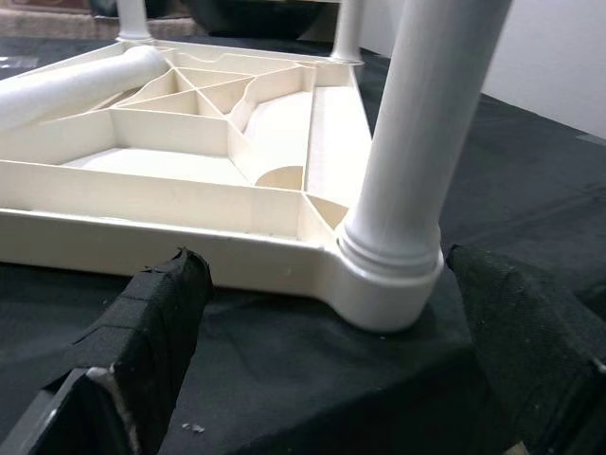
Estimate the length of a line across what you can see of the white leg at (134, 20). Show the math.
True span ≈ 3.6 cm
Edges: (119, 20), (146, 20)
Apparent span = 146 - 119 = 27 px
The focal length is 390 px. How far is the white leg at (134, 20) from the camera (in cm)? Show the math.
Distance from the camera = focal length * true span / apparent span = 390 * 3.6 / 27 = 52.0 cm
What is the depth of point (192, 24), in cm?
96.6
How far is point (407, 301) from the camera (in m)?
0.175
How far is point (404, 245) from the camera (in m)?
0.167
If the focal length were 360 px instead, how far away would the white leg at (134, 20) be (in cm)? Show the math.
Distance from the camera = focal length * true span / apparent span = 360 * 3.6 / 27 = 48.0 cm
